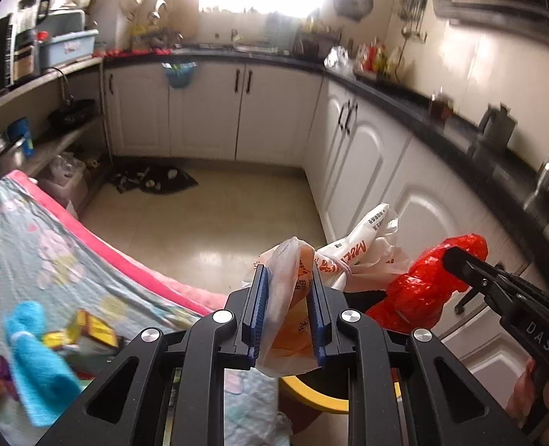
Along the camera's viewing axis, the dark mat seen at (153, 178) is 127.3 centimetres out.
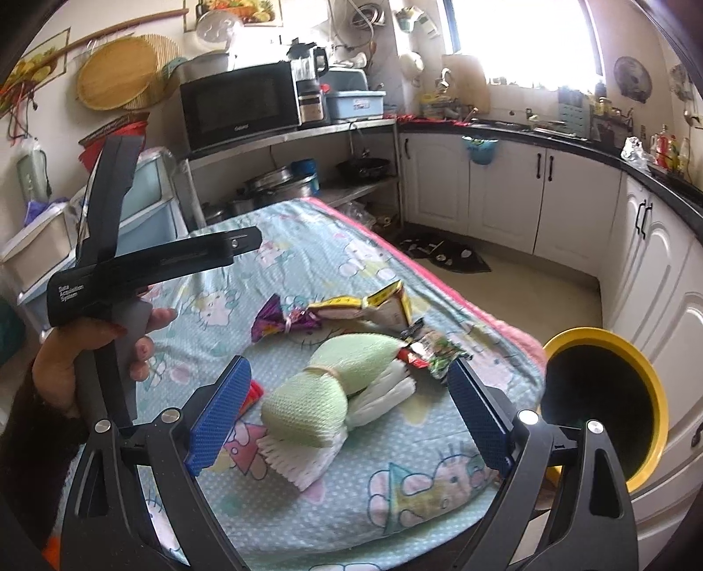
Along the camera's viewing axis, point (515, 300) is 111.0 centimetres out.
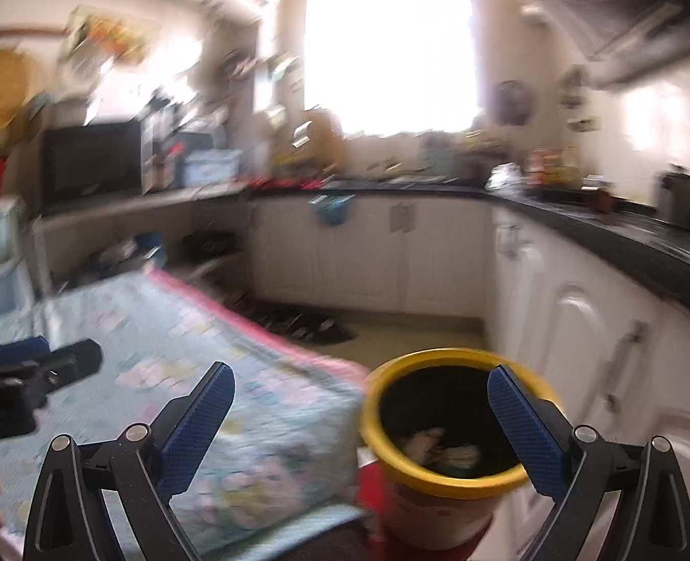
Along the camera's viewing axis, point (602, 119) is 94.6 centimetres out.
